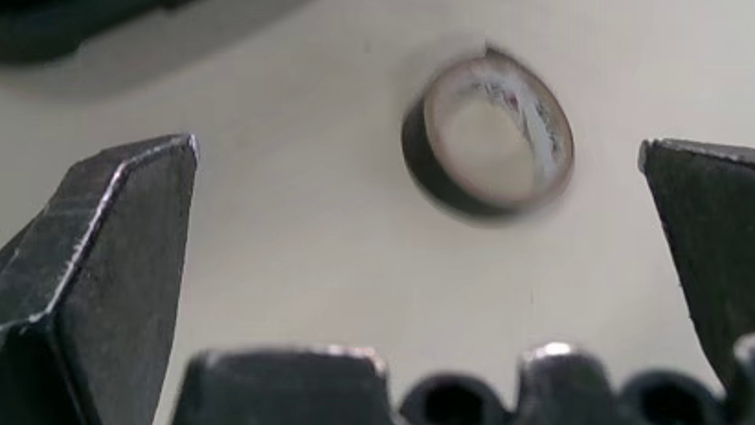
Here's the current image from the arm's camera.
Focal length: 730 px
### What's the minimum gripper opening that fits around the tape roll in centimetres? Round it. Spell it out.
Five centimetres

